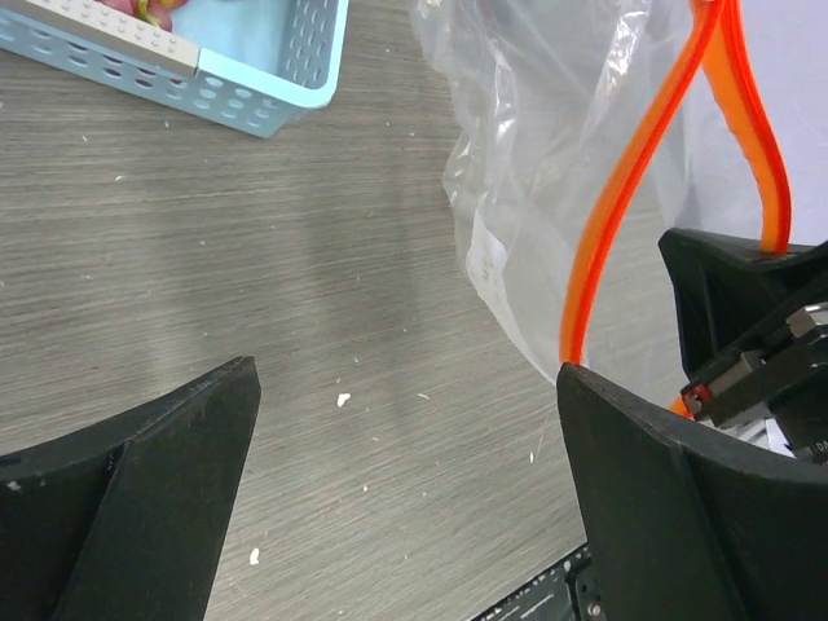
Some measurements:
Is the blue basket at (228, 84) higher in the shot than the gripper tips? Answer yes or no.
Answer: yes
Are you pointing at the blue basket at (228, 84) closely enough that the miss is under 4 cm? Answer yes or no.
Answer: no
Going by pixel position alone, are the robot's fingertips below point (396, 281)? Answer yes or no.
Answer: yes
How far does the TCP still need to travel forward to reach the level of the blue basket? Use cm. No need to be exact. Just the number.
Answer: 16
